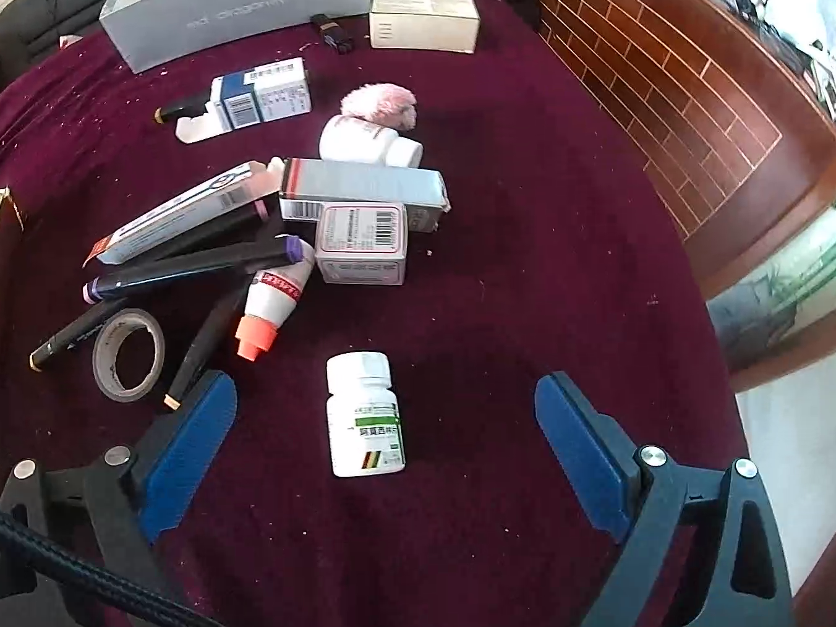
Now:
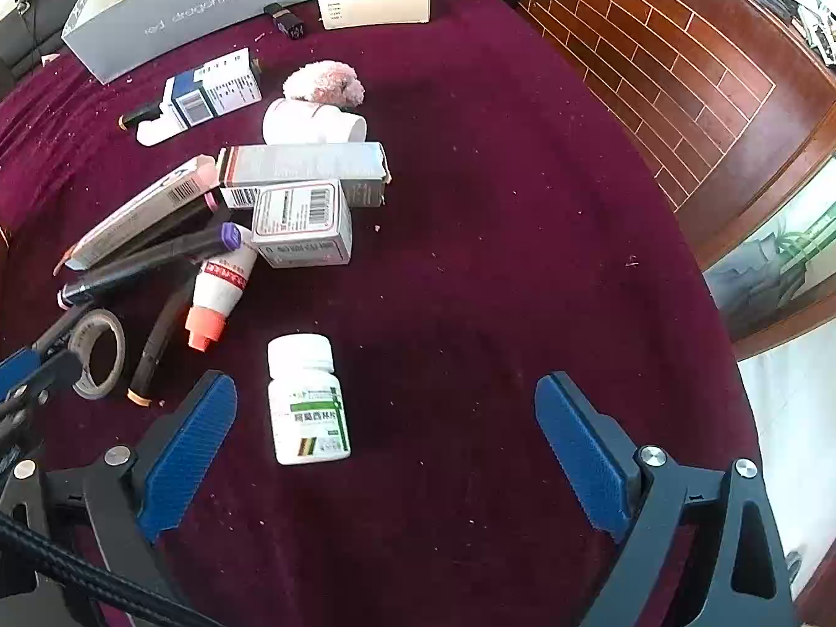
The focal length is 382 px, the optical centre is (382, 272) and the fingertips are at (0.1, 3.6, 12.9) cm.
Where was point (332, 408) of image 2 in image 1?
[393, 423]
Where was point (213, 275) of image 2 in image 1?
[270, 286]
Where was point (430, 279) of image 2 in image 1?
[478, 305]
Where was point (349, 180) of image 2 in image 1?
[411, 205]
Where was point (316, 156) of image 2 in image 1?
[379, 178]
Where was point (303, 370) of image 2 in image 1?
[365, 386]
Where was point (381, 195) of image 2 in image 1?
[435, 221]
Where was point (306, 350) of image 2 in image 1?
[365, 367]
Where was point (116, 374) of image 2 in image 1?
[153, 377]
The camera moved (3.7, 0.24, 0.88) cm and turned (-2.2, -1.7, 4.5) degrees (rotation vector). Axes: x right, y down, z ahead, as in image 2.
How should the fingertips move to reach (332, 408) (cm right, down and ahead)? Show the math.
Same point in image 1: (393, 423)
Lens distortion: small
Without the rotation = (393, 423) rotated by (2.2, 1.7, -4.5) degrees = (415, 405)
Parallax in x = 415 − 332 = 83 px
Pixels from centre = 415 − 382 = 33 px
Depth = (focal length × move right − pixels from centre × move ahead) ÷ parallax = (382 × 3.7 − 33 × 0.88) ÷ 83 = (1413.4 − 29.04) ÷ 83 = 1384.36 ÷ 83 = 16.7 cm
Right of the camera ≈ -2.3 cm
Down from the camera ≈ 6.2 cm
From the fingertips = (right, down, depth) − fingertips = (-2.3, 6.2, 16.7) − (0.1, 3.6, 12.9) = (-2.4, 2.6, 3.8) cm
If I closed now, would that point be between the fingertips? no
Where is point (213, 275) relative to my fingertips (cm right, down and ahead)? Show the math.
Same point in image 1: (270, 286)
Lens distortion: too large to triangulate
Depth ≈ 18.6 cm
Right of the camera ≈ -8.9 cm
Down from the camera ≈ 0.1 cm
From the fingertips = (right, down, depth) − fingertips = (-8.9, 0.1, 18.6) − (0.1, 3.6, 12.9) = (-9.0, -3.5, 5.7) cm
If I closed now, would that point be between the fingertips? no
